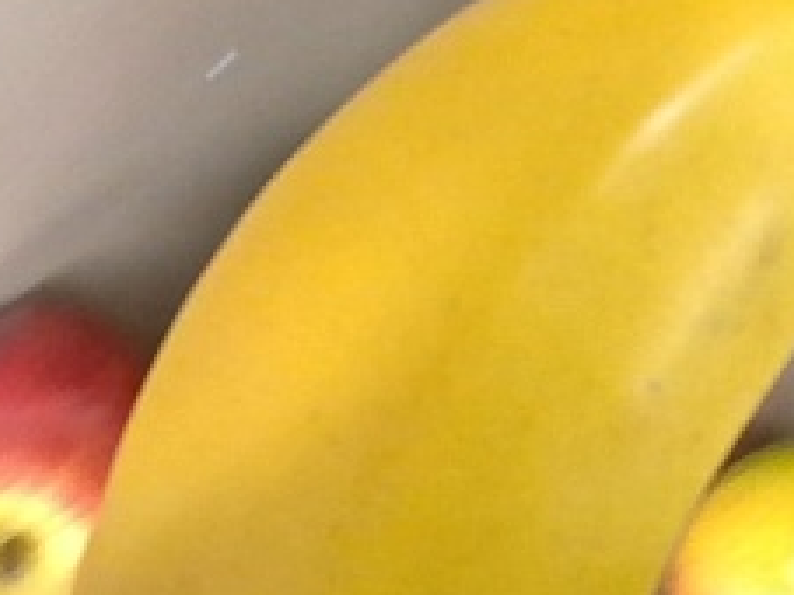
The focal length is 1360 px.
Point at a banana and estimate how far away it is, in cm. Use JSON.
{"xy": [445, 393], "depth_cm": 9.1}
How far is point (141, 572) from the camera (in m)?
0.100
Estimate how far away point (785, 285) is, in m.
0.103
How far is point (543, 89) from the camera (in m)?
0.103
